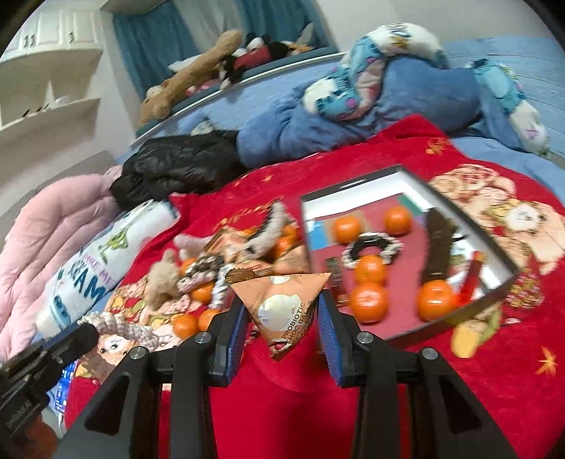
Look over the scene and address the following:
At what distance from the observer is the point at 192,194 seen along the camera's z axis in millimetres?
799

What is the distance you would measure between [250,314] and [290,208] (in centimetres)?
38.1

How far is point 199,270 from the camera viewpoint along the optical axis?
12.31 inches

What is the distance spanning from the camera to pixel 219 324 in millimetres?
89

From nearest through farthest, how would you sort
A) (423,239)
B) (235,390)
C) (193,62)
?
(235,390)
(423,239)
(193,62)

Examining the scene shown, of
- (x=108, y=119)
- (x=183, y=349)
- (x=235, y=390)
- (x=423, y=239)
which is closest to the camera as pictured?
(x=183, y=349)

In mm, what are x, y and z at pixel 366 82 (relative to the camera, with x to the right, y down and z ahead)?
(264, -472, 567)

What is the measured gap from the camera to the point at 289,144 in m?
0.756

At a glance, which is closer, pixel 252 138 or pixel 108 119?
pixel 252 138

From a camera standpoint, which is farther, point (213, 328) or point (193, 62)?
point (193, 62)

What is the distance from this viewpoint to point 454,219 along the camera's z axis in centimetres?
23.3

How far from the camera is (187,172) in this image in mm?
776

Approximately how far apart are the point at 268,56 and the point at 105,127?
1336 mm

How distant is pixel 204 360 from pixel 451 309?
193 mm

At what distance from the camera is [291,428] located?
136mm

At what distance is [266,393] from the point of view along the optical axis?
0.568 feet

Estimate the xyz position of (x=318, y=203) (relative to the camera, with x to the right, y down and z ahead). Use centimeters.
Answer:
(6.7, -4.8, 41.1)

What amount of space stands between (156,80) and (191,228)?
1.813 metres

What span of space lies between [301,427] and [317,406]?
24 millimetres

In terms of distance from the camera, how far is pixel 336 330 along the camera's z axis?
0.270 feet

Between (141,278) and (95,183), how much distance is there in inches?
36.85

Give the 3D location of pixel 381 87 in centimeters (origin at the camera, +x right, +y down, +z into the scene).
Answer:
(31.7, -46.0, 56.5)
